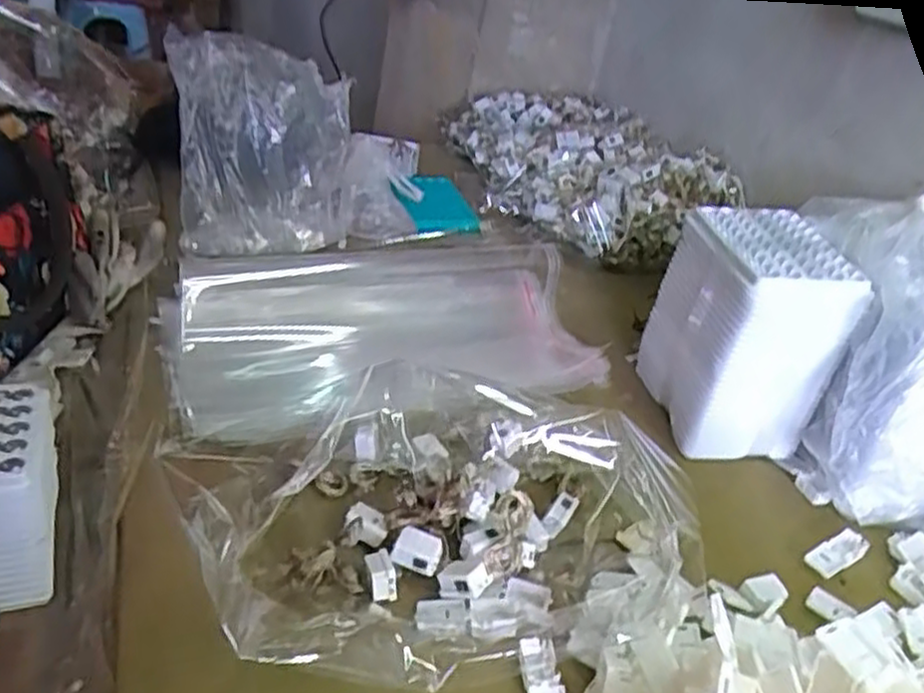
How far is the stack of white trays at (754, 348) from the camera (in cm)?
61.2
